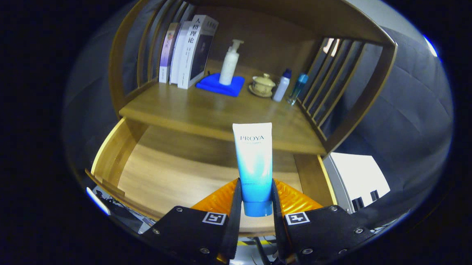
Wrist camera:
<question>Give an estimate of the distance between the cup @ [263, 85] and the blue tube @ [254, 163]. Roughly is fine. Tell me briefly.</question>
<answer>Just about 34 centimetres.</answer>
<question>the blue tube how wide
Roughly is fine. Tell me briefly.</question>
<answer>The blue tube: about 3 centimetres.</answer>
<question>Need depth of the blue tube from the camera. Roughly is fine. Answer in a sentence.</question>
<answer>It's about 12 centimetres away.</answer>
